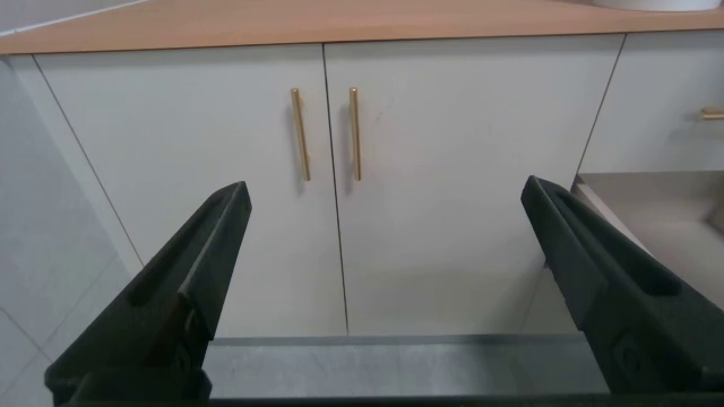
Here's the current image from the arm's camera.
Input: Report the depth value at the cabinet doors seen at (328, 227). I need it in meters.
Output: 0.630
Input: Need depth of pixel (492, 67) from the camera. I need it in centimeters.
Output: 47.3
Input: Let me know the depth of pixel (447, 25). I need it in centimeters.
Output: 44.2
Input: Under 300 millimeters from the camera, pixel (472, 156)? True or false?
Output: false
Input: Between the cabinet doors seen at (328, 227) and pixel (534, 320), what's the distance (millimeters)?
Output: 496
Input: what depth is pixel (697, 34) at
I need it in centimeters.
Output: 45.2
